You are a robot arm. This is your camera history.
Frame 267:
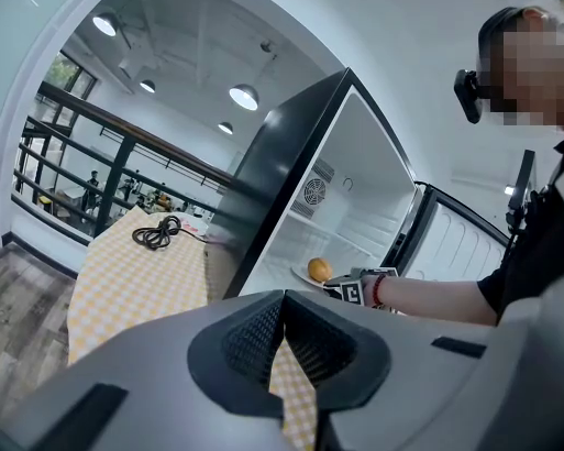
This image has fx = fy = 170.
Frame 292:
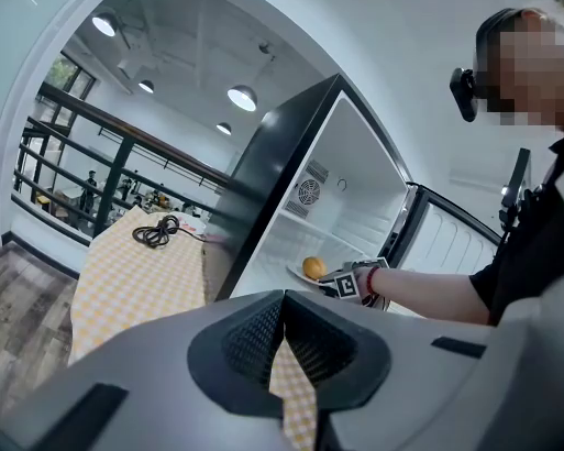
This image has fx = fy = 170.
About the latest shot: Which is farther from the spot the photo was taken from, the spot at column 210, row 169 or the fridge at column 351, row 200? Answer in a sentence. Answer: My answer is the spot at column 210, row 169.
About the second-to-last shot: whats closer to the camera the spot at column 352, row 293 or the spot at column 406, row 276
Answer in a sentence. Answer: The nearer one is the spot at column 352, row 293.
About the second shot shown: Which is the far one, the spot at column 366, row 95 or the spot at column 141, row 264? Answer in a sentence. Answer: The spot at column 366, row 95 is farther.
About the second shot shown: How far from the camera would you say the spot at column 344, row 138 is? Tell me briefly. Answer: Estimated at 33 centimeters.
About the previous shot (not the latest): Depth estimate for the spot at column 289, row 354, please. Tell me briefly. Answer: About 27 centimeters from the camera.
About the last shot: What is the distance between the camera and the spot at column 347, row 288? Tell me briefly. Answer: Approximately 32 centimeters.
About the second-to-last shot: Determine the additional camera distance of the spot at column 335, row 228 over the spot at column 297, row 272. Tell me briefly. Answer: About 8 centimeters further away.
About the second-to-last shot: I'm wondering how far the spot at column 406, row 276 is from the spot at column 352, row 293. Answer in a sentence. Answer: My estimate is 21 centimeters.
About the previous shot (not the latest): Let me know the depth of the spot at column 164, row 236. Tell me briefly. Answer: Roughly 37 centimeters.
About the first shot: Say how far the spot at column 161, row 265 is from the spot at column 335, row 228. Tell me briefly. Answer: 53 centimeters or so.
